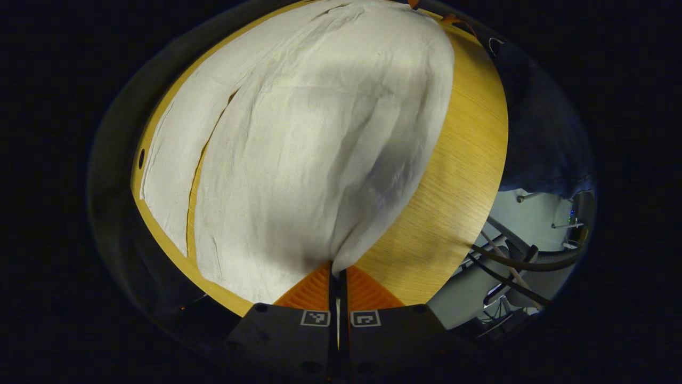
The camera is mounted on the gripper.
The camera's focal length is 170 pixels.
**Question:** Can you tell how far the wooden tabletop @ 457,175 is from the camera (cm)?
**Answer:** 11.3 centimeters or so.

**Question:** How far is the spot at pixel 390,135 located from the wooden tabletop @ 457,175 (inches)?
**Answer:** ~2.6 inches

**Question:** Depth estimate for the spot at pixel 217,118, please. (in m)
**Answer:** 0.132 meters or so.

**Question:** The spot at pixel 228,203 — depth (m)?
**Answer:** About 0.139 meters.

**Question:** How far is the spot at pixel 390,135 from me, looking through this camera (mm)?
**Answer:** About 117 millimeters.

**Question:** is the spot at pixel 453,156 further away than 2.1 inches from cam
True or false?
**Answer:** true

